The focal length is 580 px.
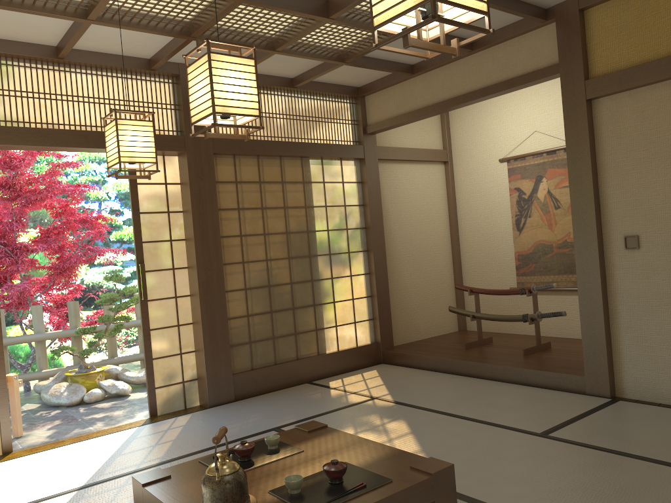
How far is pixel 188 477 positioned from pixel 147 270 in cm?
273

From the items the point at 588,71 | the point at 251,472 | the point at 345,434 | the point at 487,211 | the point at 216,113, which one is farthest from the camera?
the point at 487,211

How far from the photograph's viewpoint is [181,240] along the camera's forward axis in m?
5.15

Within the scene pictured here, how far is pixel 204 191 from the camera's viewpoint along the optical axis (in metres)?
5.10

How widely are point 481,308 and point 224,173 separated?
138 inches

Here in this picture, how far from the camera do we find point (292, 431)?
10.1 feet

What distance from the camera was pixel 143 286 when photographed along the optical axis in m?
4.88

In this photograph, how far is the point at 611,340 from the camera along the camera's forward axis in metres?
4.36

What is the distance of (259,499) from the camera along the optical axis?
7.38 ft

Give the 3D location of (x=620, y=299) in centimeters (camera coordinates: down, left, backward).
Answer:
(35, -210, -428)

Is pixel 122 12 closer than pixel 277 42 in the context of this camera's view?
Yes

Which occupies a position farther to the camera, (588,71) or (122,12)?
(588,71)

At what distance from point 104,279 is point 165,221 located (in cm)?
183

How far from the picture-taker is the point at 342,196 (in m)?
6.17

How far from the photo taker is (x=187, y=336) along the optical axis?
5153mm

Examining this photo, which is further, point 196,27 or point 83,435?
point 83,435

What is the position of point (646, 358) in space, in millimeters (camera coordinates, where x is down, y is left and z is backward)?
(768, -2230, -4168)

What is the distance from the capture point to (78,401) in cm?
597

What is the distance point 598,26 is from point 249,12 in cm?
253

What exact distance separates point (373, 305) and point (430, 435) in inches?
102

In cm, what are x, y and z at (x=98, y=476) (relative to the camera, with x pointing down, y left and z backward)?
(139, 146, -359)

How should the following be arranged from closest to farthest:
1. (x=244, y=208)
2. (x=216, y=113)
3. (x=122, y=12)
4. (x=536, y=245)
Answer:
(x=216, y=113) < (x=122, y=12) < (x=244, y=208) < (x=536, y=245)

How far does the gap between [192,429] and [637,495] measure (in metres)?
3.03
